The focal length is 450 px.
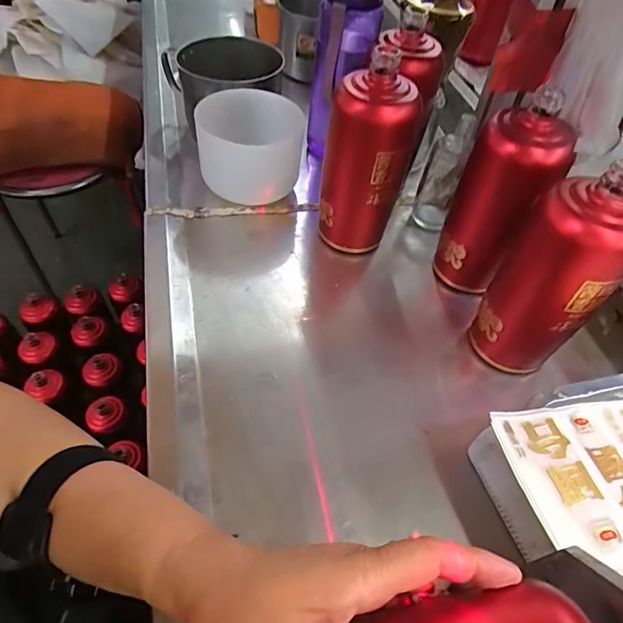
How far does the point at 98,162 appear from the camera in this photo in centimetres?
102.5

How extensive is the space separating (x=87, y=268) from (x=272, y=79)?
1189mm

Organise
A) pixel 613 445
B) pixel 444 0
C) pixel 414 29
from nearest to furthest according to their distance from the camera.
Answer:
pixel 613 445 < pixel 414 29 < pixel 444 0

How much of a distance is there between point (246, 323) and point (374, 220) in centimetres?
17.3

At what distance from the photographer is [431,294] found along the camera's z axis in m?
0.515

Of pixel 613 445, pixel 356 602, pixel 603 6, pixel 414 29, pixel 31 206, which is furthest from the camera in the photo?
pixel 31 206

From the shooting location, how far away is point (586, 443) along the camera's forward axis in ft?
1.034

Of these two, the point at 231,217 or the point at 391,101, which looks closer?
the point at 391,101

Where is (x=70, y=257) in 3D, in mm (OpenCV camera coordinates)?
(-793, -167, 1491)

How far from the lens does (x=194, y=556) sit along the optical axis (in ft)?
0.640

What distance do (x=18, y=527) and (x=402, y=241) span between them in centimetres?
47.3

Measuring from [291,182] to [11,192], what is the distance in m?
0.746

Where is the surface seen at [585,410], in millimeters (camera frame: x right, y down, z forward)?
(206, 76, 336)

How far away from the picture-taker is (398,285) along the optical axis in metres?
0.544

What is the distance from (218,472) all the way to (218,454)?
0.014 metres

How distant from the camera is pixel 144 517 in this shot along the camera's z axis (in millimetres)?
218

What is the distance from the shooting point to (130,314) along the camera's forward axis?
92.6 centimetres

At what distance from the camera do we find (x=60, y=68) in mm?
1322

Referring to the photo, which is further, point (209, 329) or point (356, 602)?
point (209, 329)

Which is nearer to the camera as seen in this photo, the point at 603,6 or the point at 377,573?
the point at 377,573

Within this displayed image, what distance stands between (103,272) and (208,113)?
1169mm

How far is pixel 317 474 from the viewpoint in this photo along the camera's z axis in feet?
1.127

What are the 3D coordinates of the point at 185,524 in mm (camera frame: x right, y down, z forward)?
(-64, 108, 214)
